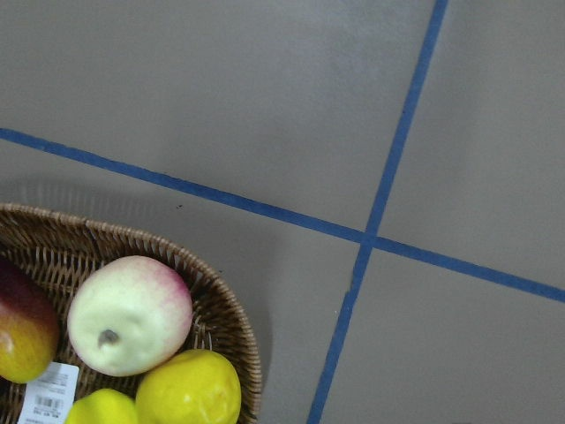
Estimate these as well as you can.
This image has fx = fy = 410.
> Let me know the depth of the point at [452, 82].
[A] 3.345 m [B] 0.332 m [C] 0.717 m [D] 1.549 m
[B] 0.332 m
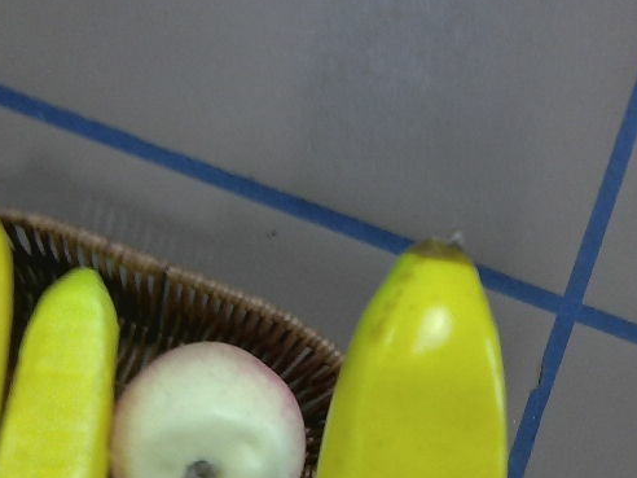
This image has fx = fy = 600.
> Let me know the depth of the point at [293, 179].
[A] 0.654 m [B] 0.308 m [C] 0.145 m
[B] 0.308 m
